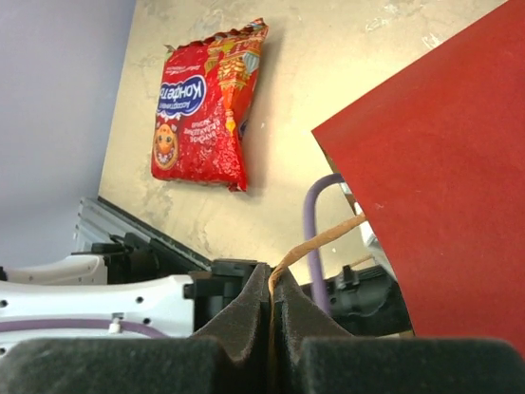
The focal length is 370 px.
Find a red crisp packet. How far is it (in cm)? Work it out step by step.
Pixel: (210, 74)
Endpoints: (197, 181), (216, 34)
Apparent span = sqrt((216 - 197)^2 + (181 - 34)^2) = 148 px
Actual span ≈ 22.2 cm
Distance from the camera = focal length * actual span / apparent span = 370 * 22.2 / 148 = 55.5 cm
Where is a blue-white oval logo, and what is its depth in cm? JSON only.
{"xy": [180, 98], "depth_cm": 55.6}
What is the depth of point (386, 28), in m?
0.43
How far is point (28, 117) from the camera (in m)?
0.69
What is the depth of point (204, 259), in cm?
61.3
